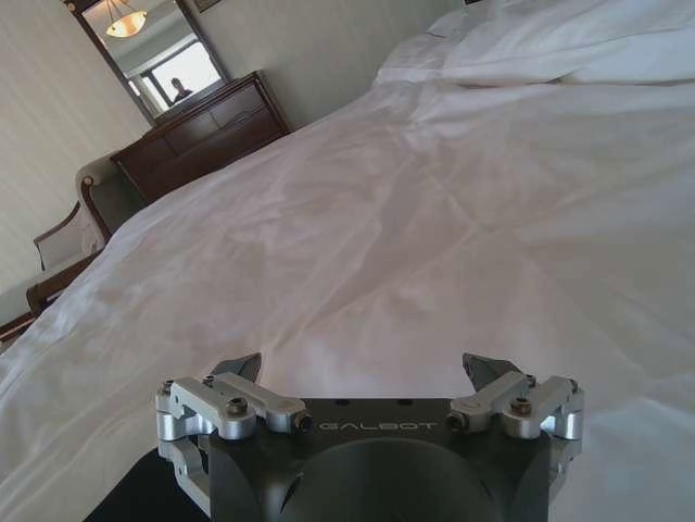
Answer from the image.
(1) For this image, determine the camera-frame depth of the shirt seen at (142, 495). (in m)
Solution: 0.237 metres.
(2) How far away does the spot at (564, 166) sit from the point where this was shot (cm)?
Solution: 39.8 centimetres.
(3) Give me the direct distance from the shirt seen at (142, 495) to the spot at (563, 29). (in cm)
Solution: 65.5 centimetres.
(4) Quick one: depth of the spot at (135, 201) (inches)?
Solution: 124.7 inches.
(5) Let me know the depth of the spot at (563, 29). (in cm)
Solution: 53.7 centimetres.
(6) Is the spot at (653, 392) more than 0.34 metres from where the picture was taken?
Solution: No.
